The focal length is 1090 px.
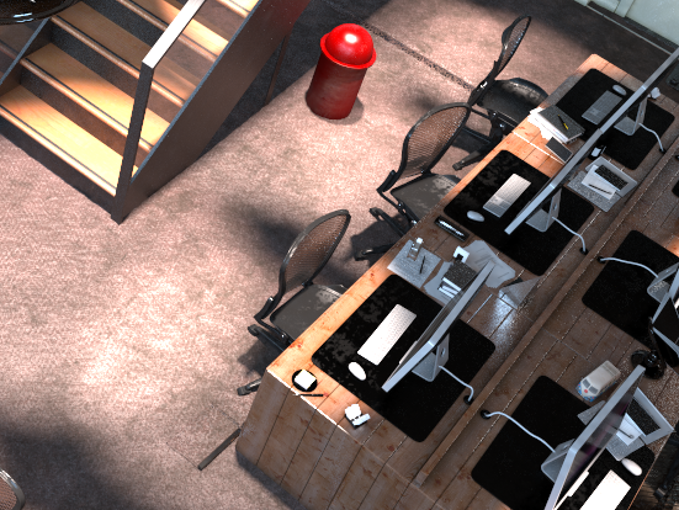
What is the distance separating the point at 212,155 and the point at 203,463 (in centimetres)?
238

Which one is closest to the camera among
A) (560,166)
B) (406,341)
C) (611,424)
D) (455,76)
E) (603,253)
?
(611,424)

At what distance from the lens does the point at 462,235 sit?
6456mm

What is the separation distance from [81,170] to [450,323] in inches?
106

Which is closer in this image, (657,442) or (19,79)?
(657,442)

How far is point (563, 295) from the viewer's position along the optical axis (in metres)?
6.23

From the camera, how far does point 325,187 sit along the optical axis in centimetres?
749

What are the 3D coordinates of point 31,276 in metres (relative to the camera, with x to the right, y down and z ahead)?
(-1.79, 0.13, 6.28)

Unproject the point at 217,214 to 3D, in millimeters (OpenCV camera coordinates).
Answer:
(-788, -258, 7021)

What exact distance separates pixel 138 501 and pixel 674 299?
311 cm

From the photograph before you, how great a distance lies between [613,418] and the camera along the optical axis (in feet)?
17.4

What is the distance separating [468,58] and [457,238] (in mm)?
2996

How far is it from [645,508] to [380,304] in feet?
6.56

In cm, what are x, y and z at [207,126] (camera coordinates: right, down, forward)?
(-86, -84, 710)

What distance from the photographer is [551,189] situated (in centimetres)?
611

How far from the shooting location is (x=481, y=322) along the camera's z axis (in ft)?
19.8

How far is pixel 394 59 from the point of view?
8.70 metres

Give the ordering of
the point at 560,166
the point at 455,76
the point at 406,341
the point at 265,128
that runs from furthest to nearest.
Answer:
the point at 455,76, the point at 265,128, the point at 560,166, the point at 406,341

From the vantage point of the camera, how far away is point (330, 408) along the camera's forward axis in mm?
5375

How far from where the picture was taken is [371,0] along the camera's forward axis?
9.17m

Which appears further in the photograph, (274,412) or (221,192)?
(221,192)

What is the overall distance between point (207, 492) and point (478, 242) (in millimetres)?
2114

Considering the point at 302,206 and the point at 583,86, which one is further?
the point at 583,86
